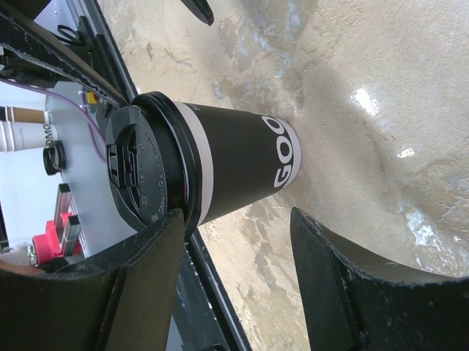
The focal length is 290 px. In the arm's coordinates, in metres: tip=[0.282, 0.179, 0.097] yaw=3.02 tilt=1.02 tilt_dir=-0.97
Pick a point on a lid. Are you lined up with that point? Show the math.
Lid: pixel (135, 172)
Spot straight below the gripper: (330, 188)
Gap right in the picture ≈ -0.059 m
Gap up in the picture ≈ 0.018 m
Picture right, in the arm's axes = (cos(yaw), sin(yaw)) = (cos(3.02), sin(3.02)) = (-0.993, 0.121)
Picture up, in the arm's axes = (-sin(yaw), cos(yaw)) = (-0.121, -0.993)
Move = gap right × picture right + gap up × picture up = -0.059 × (-0.993, 0.121) + 0.018 × (-0.121, -0.993) = (0.056, -0.025) m
Goal = tip + move = (0.282, 0.179) + (0.056, -0.025) = (0.338, 0.154) m
Length of the move = √(0.056² + (-0.025)²) = 0.061 m
Lined up (within 0.02 m)? 0.061 ≥ 0.02, so no
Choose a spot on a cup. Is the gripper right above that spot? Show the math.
Cup: pixel (206, 161)
Spot straight below the gripper: (330, 188)
Gap right in the picture ≈ -0.015 m
Gap up in the picture ≈ 0.026 m
Picture right, in the arm's axes = (cos(yaw), sin(yaw)) = (cos(3.02), sin(3.02)) = (-0.993, 0.121)
Picture up, in the arm's axes = (-sin(yaw), cos(yaw)) = (-0.121, -0.993)
Move = gap right × picture right + gap up × picture up = -0.015 × (-0.993, 0.121) + 0.026 × (-0.121, -0.993) = (0.012, -0.028) m
Goal = tip + move = (0.282, 0.179) + (0.012, -0.028) = (0.294, 0.151) m
Length of the move = √(0.012² + (-0.028)²) = 0.030 m
Lined up (within 0.02 m)? 0.030 ≥ 0.02, so no
